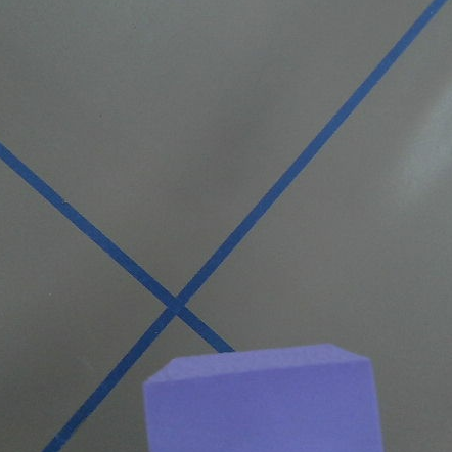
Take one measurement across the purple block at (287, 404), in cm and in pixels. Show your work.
Actual size ≈ 5.6 cm
Edge pixels: (145, 404), (376, 404)
Size in pixels = 376 − 145 = 231 px
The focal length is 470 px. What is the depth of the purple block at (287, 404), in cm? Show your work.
Depth = focal length × actual size / size in pixels = 470 × 5.6 / 231 = 11.4 cm
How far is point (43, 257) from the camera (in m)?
0.403
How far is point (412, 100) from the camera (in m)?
0.430
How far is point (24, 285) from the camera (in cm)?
39.8
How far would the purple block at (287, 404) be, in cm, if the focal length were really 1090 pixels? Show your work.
Depth = focal length × actual size / size in pixels = 1090 × 5.6 / 231 = 26.4 cm
